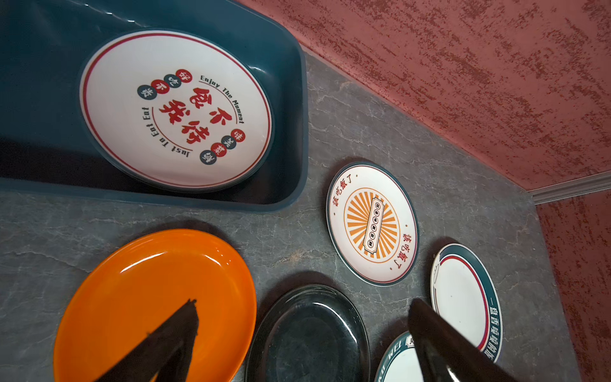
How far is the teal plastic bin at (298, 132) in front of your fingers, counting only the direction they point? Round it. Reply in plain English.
In the pointing direction, the distance still to close between the jaws and the teal plastic bin at (298, 132) is 20 centimeters.
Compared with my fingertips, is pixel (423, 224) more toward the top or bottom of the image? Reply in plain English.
Pixel (423, 224) is nearer the top of the image than the fingertips.
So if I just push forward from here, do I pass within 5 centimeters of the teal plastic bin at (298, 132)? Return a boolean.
True
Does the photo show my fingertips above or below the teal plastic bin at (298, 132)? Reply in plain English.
The fingertips appear below the teal plastic bin at (298, 132) in the photo.
